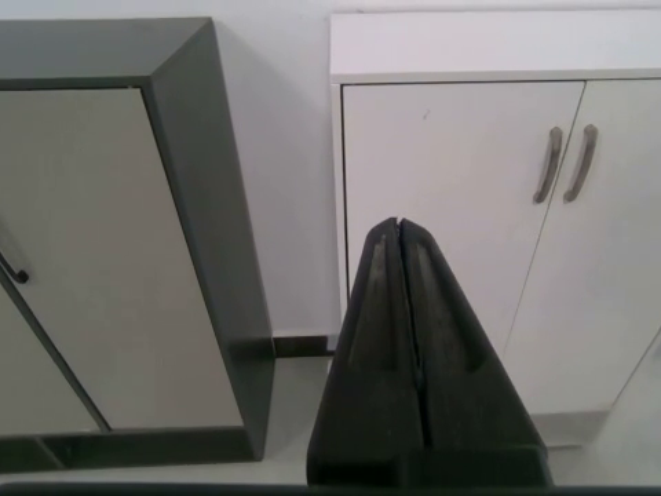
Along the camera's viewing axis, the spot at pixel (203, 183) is 22.7 inches out.
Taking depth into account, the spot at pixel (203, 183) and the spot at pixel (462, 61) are 13.3 inches apart.
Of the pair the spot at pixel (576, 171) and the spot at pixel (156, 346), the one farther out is the spot at pixel (156, 346).
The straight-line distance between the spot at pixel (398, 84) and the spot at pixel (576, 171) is 8.6 inches.
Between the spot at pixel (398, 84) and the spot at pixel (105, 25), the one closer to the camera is the spot at pixel (398, 84).
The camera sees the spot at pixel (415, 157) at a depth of 17.9 inches.
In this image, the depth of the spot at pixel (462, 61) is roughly 16.8 inches.
